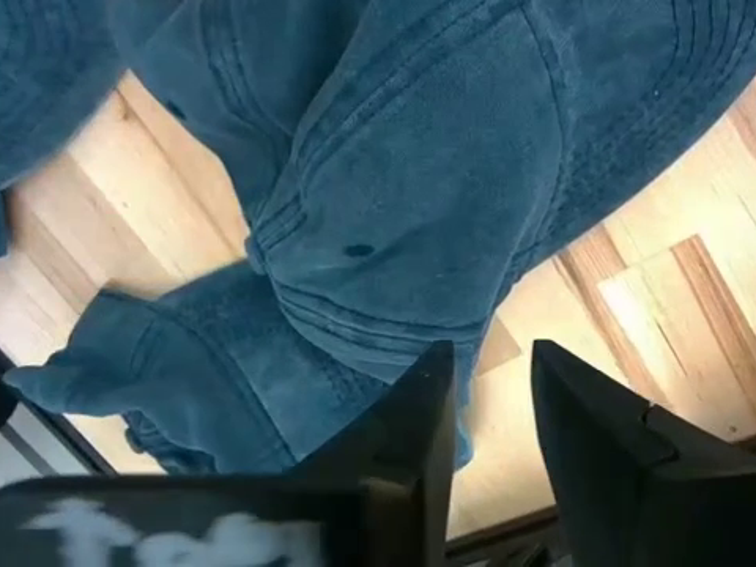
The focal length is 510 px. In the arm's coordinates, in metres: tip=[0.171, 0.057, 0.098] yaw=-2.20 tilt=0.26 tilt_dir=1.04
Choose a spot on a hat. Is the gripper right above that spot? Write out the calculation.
Hat: at (37, 60)
Spot straight below the gripper: (545, 242)
Gap right in the picture: about -0.213 m
Gap up in the picture: about 0.064 m
Picture right, in the arm's axes = (cos(yaw), sin(yaw)) = (cos(-2.20), sin(-2.20)) = (-0.589, -0.808)
Picture up, in the arm's axes = (-sin(yaw), cos(yaw)) = (0.808, -0.589)
Move = gap right * picture right + gap up * picture up = -0.213 * (-0.589, -0.808) + 0.064 * (0.808, -0.589) = (0.177, 0.134) m
New position = tip + move = (0.171, 0.057) + (0.177, 0.134) = (0.348, 0.191) m
Length of the move = sqrt(0.177^2 + 0.134^2) = 0.222 m
Lined up (within 0.02 m)? 0.222 >= 0.02, so no
